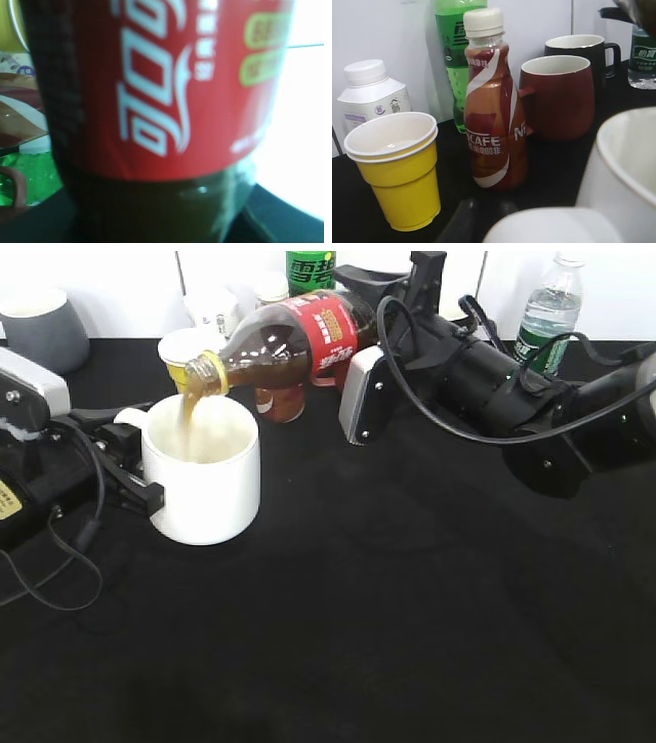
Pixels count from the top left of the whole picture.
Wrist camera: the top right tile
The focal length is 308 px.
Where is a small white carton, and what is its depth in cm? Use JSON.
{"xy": [373, 94], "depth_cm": 29.2}
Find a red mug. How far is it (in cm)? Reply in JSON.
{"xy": [555, 94], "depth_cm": 33.1}
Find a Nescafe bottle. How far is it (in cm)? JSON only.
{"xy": [492, 119], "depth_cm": 25.6}
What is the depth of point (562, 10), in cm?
50.9
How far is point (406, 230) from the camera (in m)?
0.25
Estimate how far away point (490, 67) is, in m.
0.25
